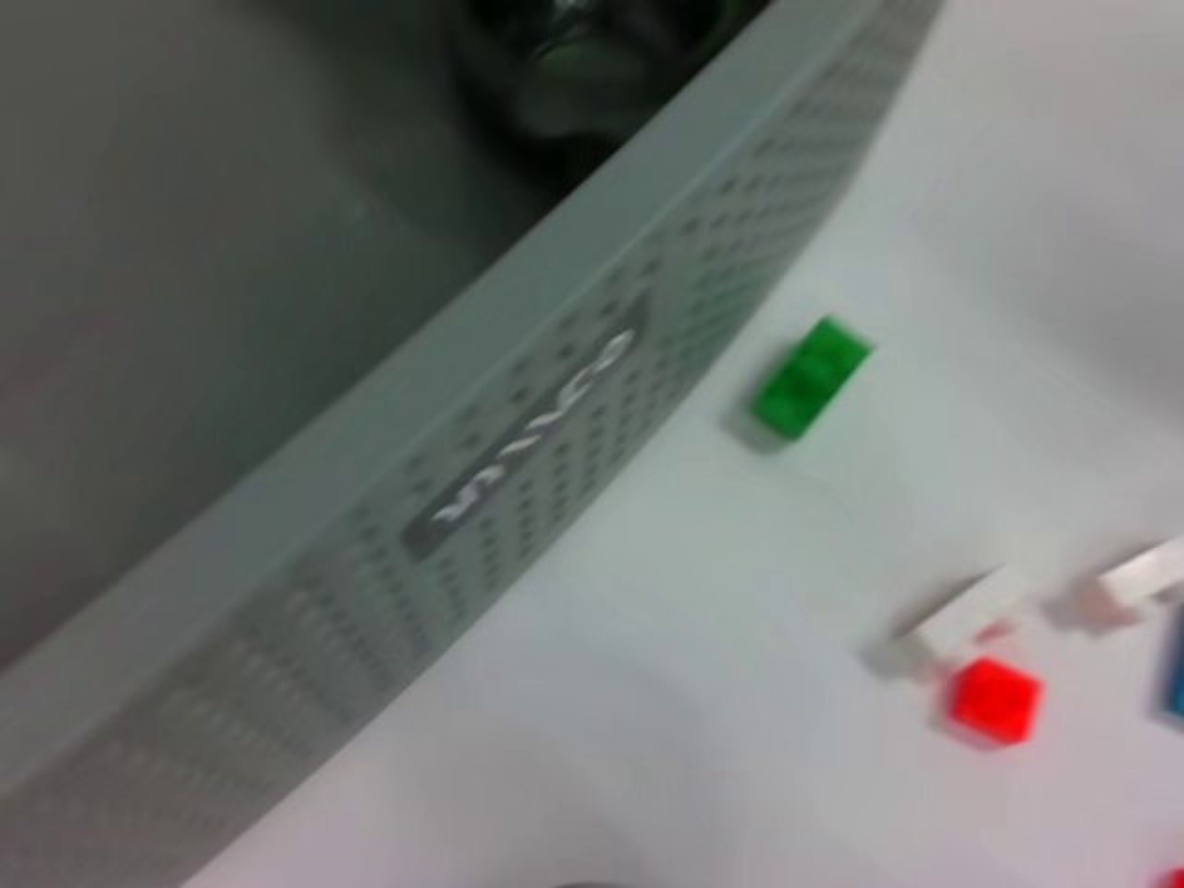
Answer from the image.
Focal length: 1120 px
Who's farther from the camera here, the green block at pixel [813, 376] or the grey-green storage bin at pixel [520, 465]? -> the green block
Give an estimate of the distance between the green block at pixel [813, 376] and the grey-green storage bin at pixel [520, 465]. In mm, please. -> The distance is about 126 mm.
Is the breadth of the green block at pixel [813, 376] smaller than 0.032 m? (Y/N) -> Y
